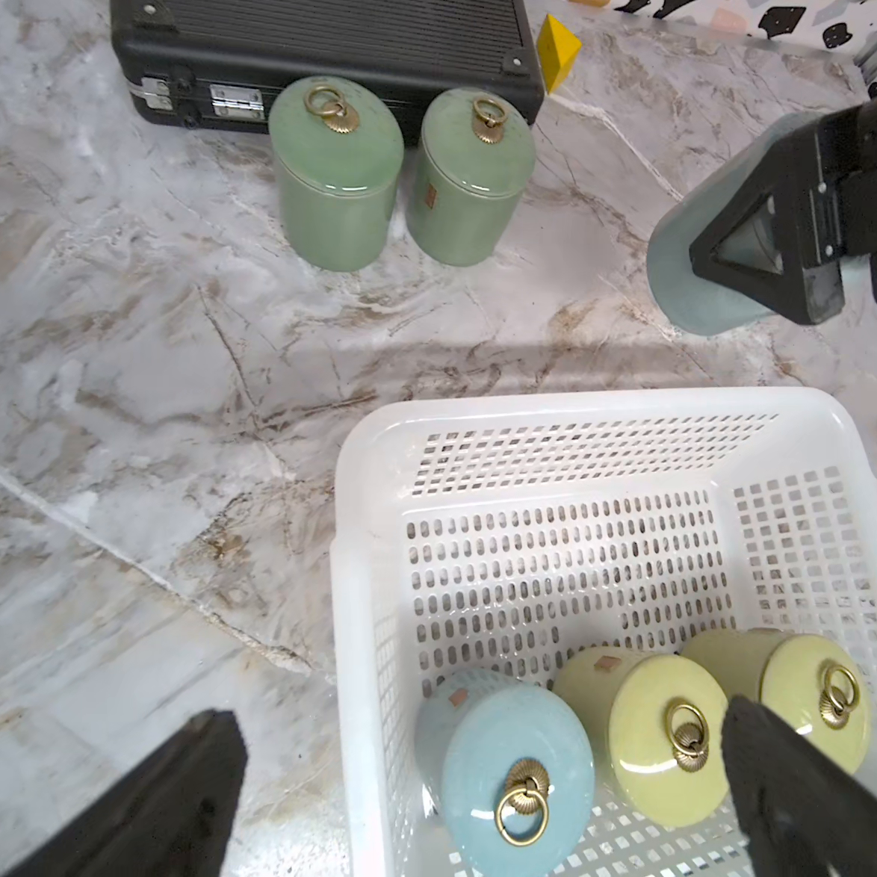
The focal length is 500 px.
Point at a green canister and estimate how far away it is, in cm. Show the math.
Pixel: (335, 131)
Edge pixels: (278, 181), (400, 163)
Span in the image = sqrt((400 - 278)**2 + (181 - 163)**2) = 123 px
Physical span ~ 7.4 cm
Distance from the camera = focal length * physical span / span in the image = 500 * 7.4 / 123 = 30.1 cm
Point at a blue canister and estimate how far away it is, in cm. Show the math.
Pixel: (503, 748)
Edge pixels: (436, 807), (584, 729)
Span in the image = sqrt((584 - 436)**2 + (807 - 729)**2) = 167 px
Physical span ~ 7.8 cm
Distance from the camera = focal length * physical span / span in the image = 500 * 7.8 / 167 = 23.4 cm
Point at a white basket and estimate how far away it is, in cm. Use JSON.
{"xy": [548, 527], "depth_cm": 37.0}
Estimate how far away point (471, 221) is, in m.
0.352
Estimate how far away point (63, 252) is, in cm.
32.3
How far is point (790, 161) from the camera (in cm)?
18.4
